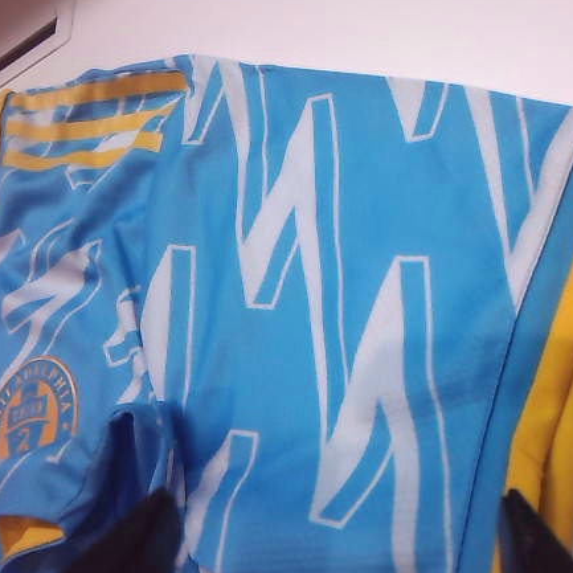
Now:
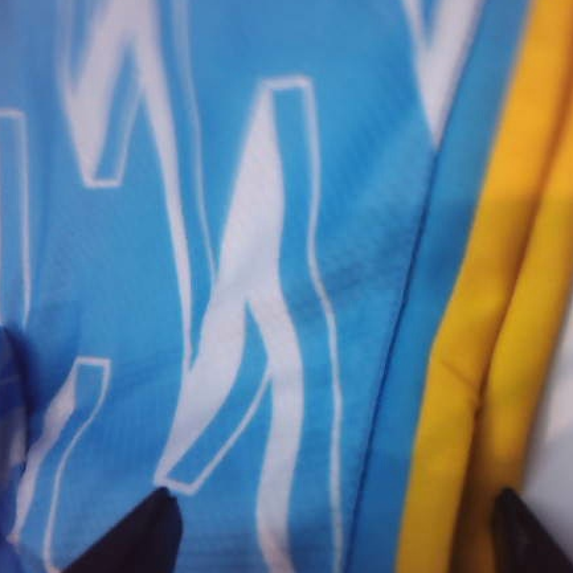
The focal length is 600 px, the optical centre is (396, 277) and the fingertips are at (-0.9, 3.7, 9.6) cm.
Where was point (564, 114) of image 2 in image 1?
out of view
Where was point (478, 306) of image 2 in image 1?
[542, 415]
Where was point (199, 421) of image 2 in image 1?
[338, 479]
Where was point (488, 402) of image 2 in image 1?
[550, 477]
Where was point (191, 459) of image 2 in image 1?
[336, 505]
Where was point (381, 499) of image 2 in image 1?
[480, 535]
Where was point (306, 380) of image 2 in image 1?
[421, 455]
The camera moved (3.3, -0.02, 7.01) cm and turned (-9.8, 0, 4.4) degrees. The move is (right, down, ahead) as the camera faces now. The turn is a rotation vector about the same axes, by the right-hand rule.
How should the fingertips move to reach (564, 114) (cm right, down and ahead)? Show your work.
Same point in image 1: out of view, so can't triangulate
Depth by eye: about 11.2 cm
Right of the camera = (x - centre x) * depth / focal length = (564 - 396) * 11.2 / 600 = 3.1 cm
Down from the camera = (y - centre y) * depth / focal length = (114 - 277) * 11.2 / 600 = -3.0 cm
Offset = (right, down, depth) - fingertips = (3.1, -3.0, 11.2) - (-0.9, 3.7, 9.6) = (4.0, -6.7, 1.6) cm
Would the fingertips close on that exact spot? no
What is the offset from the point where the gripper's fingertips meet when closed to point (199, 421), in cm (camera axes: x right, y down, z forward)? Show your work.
Same point in image 1: (338, 479)
Lens distortion: small
Corrected for the turn = (338, 479) rotated by (9.8, 0, -4.4) degrees = (352, 374)
Shift in x = 352 - 199 = 153 px
Pixels from centre = 352 - 396 = -44 px
Depth = (focal length * move right - pixels from centre * move ahead) / shift = (600 * 3.3 - (-44) * 7.01) / 153 = (1980 - (-308.44)) / 153 = 2288.44 / 153 = 15.0 cm
Right of the camera = (x - centre x) * depth / focal length = (199 - 396) * 15.0 / 600 = -4.9 cm
Down from the camera = (y - centre y) * depth / focal length = (421 - 277) * 15.0 / 600 = 3.6 cm
Offset = (right, down, depth) - fingertips = (-4.9, 3.6, 15.0) - (-0.9, 3.7, 9.6) = (-4.0, -0.1, 5.4) cm
Would the fingertips close on that exact spot? no
